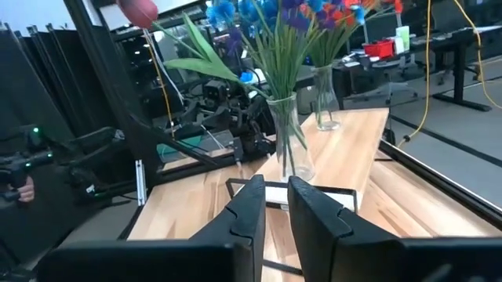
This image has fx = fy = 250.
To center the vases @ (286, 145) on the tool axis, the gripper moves 3.7cm right and 9.2cm down.
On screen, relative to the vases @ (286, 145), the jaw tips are lower.
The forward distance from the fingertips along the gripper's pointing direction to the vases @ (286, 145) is 27.6cm.
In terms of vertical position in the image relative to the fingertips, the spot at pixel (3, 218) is further down.
